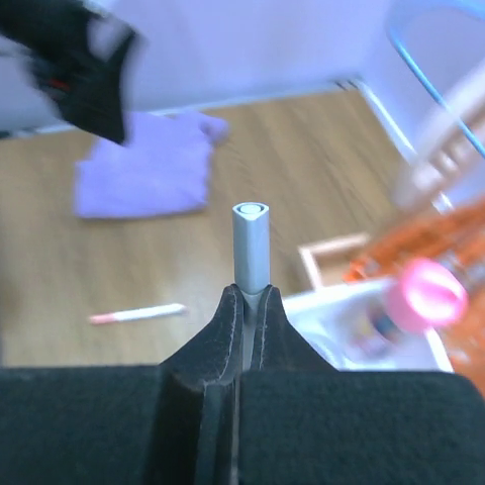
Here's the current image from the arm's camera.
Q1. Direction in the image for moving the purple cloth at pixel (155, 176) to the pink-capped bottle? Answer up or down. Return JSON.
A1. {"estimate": "down"}

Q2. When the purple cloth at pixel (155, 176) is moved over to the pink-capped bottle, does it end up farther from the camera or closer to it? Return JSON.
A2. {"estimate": "closer"}

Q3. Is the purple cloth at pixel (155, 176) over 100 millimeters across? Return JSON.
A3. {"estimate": true}

